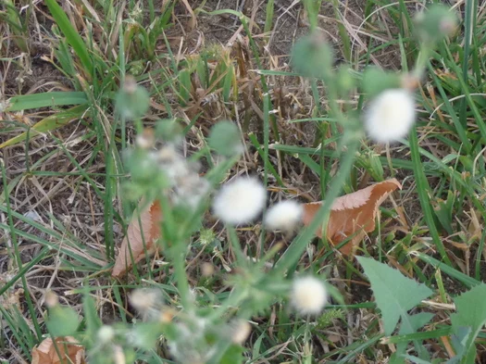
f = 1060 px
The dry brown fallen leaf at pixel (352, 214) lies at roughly 69.4 centimetres from the camera.
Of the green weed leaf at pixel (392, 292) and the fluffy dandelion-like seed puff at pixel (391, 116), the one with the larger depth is the green weed leaf.
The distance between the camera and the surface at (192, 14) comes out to 80.1 centimetres.
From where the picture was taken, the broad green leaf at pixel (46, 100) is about 75.6 centimetres away.
